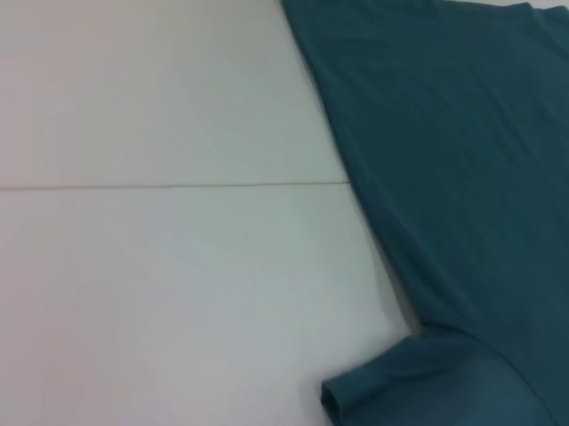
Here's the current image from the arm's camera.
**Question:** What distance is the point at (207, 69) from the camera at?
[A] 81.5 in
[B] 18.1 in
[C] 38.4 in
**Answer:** [B]

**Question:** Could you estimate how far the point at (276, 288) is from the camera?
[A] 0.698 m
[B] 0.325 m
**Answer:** [B]

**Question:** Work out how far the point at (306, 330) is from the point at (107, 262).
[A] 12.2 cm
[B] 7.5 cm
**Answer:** [A]

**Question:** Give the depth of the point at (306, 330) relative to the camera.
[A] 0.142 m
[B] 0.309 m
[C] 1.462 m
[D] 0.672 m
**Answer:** [B]

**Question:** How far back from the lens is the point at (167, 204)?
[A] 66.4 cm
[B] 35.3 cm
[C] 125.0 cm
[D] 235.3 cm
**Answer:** [B]

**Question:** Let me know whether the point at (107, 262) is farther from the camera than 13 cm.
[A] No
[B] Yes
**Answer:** [B]

